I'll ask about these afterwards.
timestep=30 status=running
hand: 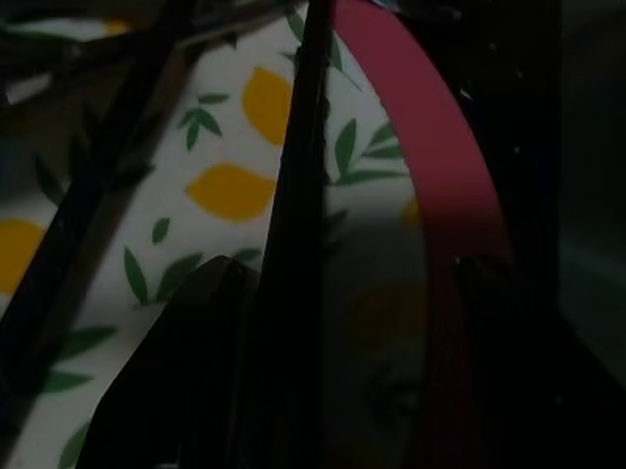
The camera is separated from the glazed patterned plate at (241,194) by 12.0 centimeters.
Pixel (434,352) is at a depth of 11.1 centimeters.
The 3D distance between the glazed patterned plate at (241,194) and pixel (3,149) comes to 4.3 centimeters.
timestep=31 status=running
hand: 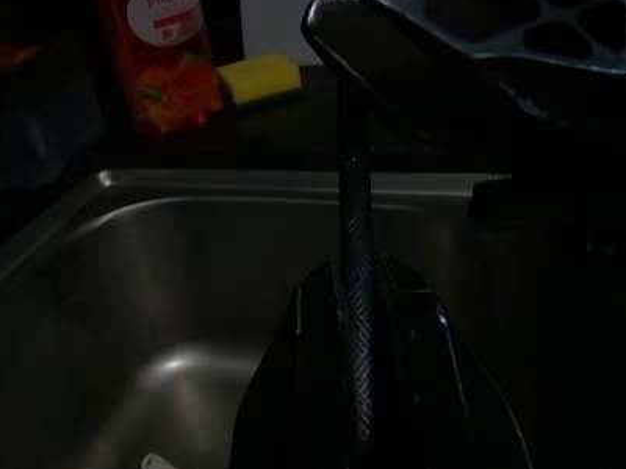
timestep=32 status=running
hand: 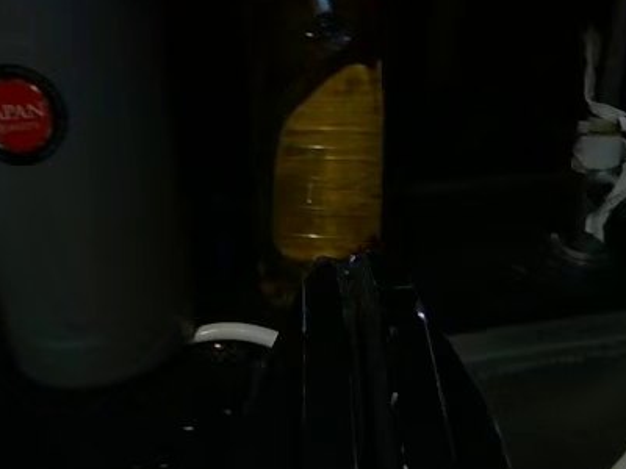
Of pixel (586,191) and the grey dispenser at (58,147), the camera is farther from pixel (586,191).
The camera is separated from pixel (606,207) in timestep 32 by 40.9 centimeters.
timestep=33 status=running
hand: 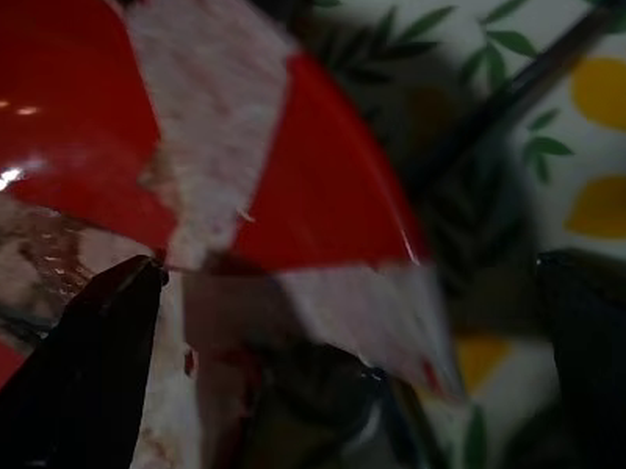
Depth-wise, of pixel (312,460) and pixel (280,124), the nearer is pixel (280,124).
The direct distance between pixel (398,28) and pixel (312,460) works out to 9.2 centimeters.
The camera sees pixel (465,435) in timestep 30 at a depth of 10.2 centimeters.
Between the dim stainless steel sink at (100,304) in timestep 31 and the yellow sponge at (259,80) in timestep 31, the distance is 26.1 centimeters.
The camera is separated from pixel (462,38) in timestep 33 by 13.3 centimeters.
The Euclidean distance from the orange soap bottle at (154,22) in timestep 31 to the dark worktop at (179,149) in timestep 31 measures 11.4 centimeters.
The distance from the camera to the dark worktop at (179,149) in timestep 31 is 57.0 centimeters.
